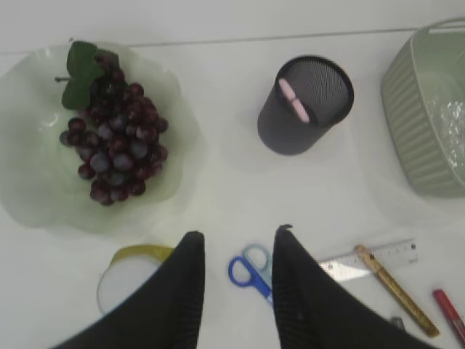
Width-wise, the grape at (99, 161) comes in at 1.8 cm.
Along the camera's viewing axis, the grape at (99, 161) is 34.5 cm out.
